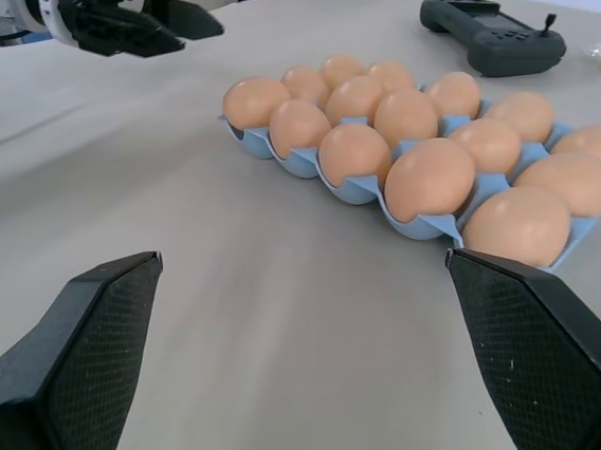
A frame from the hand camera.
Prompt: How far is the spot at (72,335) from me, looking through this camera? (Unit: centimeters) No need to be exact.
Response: 6 cm.

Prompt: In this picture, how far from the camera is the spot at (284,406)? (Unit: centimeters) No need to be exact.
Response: 17 cm.

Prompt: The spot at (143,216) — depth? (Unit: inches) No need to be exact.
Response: 11 in.

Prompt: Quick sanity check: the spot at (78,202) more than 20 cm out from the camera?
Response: Yes.

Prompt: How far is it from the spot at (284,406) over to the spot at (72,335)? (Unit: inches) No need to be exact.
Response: 5 in.

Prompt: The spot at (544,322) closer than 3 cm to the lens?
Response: No.

